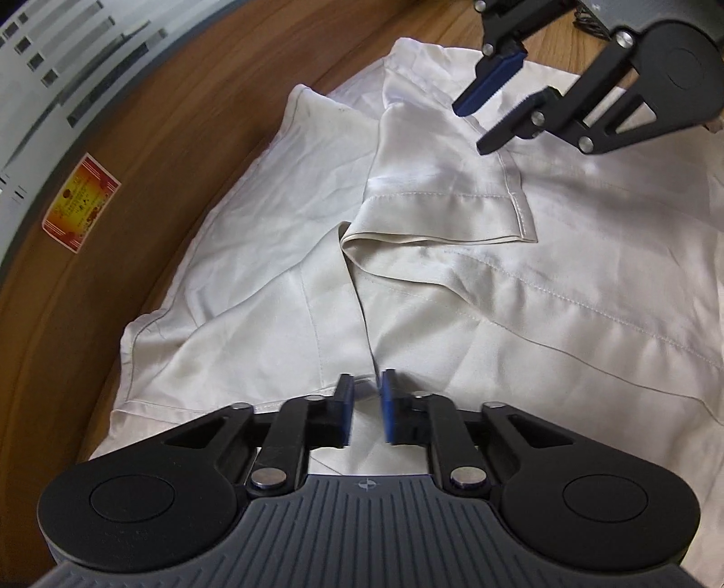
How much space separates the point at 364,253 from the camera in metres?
0.208

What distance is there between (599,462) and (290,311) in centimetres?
18.8

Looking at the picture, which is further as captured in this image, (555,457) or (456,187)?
(456,187)

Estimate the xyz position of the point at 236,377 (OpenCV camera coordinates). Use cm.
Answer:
(-8.3, 4.2, 21.0)

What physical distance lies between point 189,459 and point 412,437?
70mm

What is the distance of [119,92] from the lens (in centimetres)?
18.7

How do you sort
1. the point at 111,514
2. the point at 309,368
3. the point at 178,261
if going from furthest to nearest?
the point at 178,261 > the point at 309,368 > the point at 111,514

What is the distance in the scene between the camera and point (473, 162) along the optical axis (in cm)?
22.4

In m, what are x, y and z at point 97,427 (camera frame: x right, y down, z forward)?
(-0.262, 0.112, 0.248)

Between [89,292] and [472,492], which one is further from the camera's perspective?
[89,292]

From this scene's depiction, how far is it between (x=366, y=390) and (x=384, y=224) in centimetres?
9.9

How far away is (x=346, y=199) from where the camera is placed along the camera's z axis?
0.259m

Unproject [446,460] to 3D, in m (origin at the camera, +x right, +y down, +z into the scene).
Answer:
(0.019, 0.033, 0.071)

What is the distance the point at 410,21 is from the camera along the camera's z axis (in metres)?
0.412

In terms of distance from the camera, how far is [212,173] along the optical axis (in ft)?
1.026

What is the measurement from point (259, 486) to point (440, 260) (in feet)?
0.538

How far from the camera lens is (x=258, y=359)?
0.689 ft

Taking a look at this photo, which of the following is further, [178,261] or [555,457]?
[178,261]

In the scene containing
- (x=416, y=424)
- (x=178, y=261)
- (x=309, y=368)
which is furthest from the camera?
(x=178, y=261)

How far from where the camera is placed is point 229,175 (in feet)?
1.084

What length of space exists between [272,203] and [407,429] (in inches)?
9.54

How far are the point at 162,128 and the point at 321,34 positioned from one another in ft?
0.886

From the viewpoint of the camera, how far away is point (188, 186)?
294 mm
